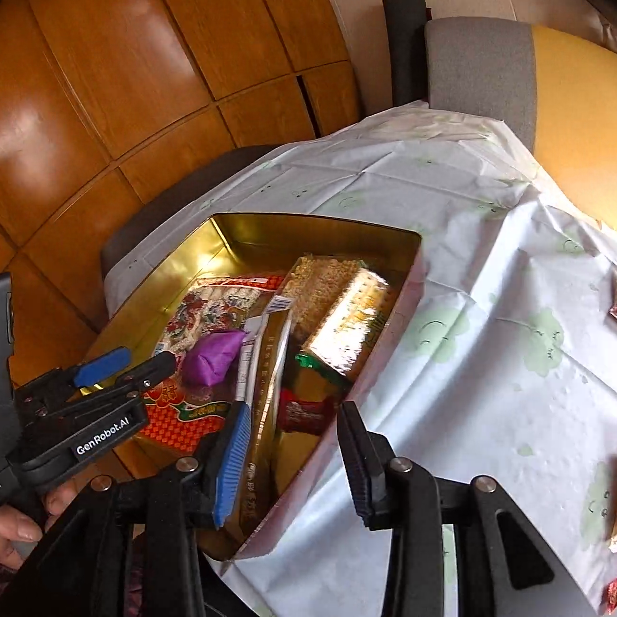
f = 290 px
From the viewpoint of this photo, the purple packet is 23 centimeters away.
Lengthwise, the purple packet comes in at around 5 centimeters.
